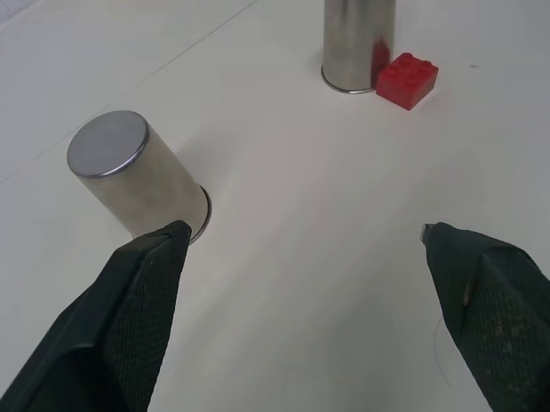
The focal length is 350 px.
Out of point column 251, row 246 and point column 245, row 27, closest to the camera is point column 251, row 246.
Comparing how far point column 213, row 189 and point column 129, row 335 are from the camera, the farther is point column 213, row 189.
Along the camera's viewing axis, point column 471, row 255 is 74 millimeters out.
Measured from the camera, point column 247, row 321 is 194 millimeters away.
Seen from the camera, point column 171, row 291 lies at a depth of 86 millimeters.
